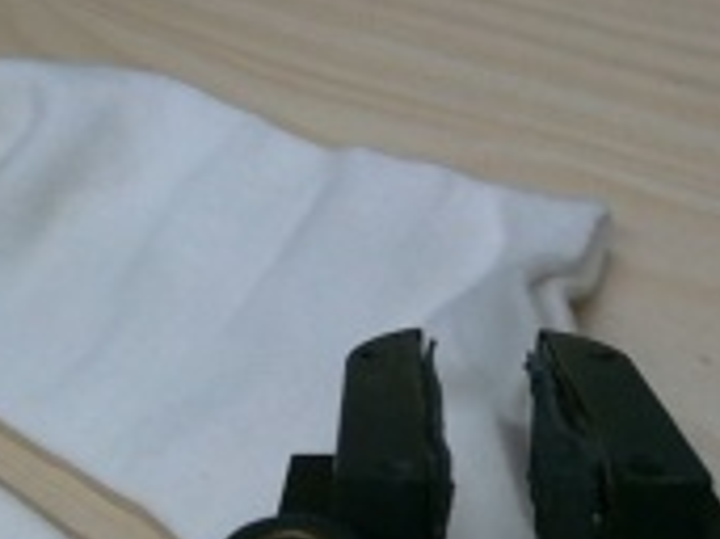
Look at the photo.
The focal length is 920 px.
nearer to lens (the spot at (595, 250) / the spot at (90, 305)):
the spot at (595, 250)
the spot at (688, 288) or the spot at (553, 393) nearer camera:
the spot at (553, 393)
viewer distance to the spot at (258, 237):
184 millimetres
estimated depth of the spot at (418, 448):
77 millimetres
